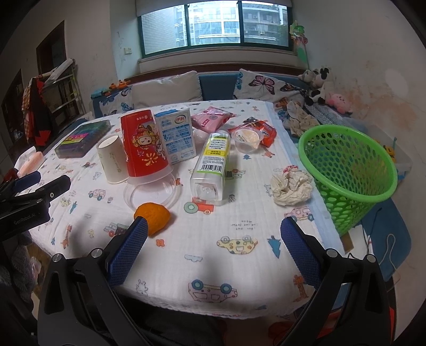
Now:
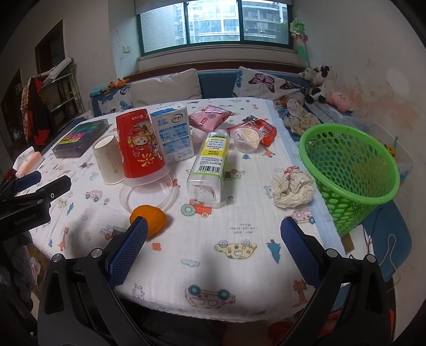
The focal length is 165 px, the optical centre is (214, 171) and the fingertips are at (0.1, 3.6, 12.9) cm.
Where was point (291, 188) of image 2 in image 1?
[290, 186]
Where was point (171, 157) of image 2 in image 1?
[174, 157]
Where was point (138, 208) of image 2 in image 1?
[142, 205]
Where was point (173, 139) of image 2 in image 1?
[176, 139]
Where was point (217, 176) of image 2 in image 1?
[219, 175]
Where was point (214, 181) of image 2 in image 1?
[217, 179]
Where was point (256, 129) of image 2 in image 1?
[256, 130]
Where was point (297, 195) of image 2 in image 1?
[296, 192]
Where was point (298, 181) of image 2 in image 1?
[296, 180]
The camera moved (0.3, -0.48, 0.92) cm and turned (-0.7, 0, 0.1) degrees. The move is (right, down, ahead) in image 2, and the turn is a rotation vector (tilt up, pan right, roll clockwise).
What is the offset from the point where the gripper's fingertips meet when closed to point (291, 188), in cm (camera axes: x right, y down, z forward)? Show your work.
In image 1: (290, 186)
Lens distortion: small
Without the rotation = (290, 186) rotated by (0.7, 0, -0.1) degrees = (290, 184)
Parallax in y = 184 − 188 = -4 px, too small to triangulate
Depth ≈ 20.9 cm
Right of the camera ≈ 10.6 cm
Down from the camera ≈ 2.3 cm
Offset = (right, down, depth) − fingertips = (10.6, 2.3, 20.9) − (0.1, 3.6, 12.9) = (10.5, -1.3, 8.0) cm
Would the fingertips close on that exact spot? no
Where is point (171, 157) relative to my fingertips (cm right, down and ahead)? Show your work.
In image 1: (174, 157)
Lens distortion: small
Without the rotation = (174, 157) rotated by (0.7, 0, -0.1) degrees = (174, 155)
Parallax in x = 174 − 171 = 3 px, too small to triangulate
Depth ≈ 31.1 cm
Right of the camera ≈ -8.3 cm
Down from the camera ≈ -2.8 cm
Offset = (right, down, depth) − fingertips = (-8.3, -2.8, 31.1) − (0.1, 3.6, 12.9) = (-8.4, -6.4, 18.2) cm
Would the fingertips close on that exact spot? no
